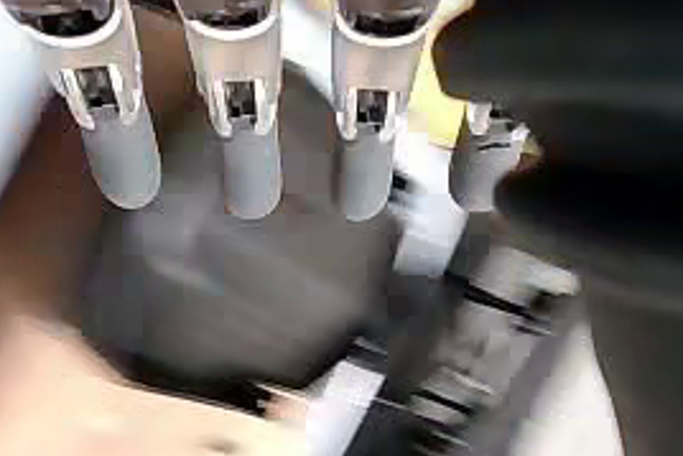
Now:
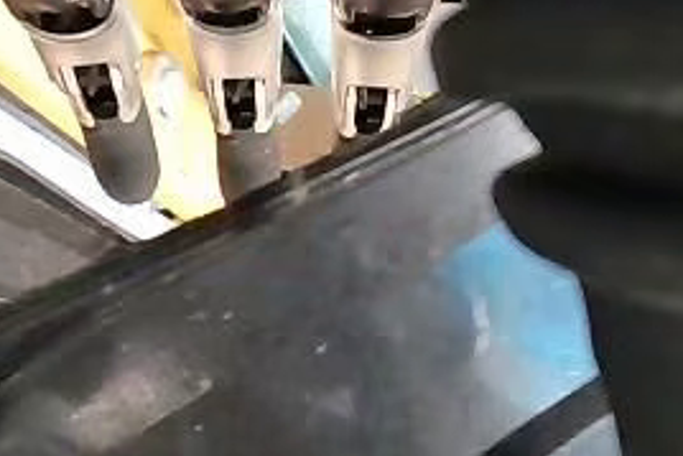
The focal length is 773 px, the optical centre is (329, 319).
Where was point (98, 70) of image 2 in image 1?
on the gripper
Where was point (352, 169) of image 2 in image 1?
moved
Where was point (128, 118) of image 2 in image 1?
on the gripper
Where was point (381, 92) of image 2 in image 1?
on the gripper
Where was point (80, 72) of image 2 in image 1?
on the gripper
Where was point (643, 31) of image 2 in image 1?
on the gripper
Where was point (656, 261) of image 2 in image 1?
on the gripper
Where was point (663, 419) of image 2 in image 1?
on the gripper
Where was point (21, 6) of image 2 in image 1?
on the gripper
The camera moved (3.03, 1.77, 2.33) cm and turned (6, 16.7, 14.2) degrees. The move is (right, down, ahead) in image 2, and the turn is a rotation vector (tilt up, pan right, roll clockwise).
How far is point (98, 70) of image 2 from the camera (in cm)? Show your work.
In image 1: it moves with the camera, so can't triangulate
Estimated depth ≈ 13.0 cm
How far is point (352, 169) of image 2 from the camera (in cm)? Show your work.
In image 1: it moved, so can't triangulate
Estimated depth ≈ 14.0 cm
